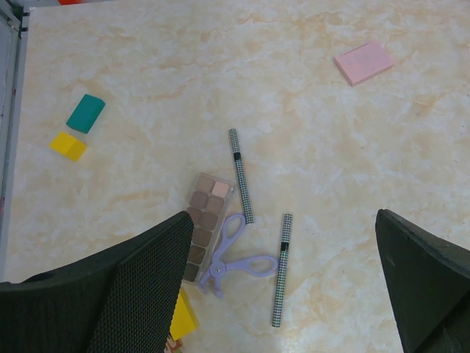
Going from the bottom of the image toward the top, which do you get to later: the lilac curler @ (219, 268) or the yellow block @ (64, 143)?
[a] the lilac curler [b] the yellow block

b

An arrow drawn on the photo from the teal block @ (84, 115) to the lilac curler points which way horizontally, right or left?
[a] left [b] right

b

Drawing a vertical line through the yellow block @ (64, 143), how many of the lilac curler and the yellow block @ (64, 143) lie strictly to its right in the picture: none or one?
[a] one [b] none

a

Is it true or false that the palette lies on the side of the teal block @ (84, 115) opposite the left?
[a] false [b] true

b

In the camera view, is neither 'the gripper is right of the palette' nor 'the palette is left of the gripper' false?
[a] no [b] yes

b

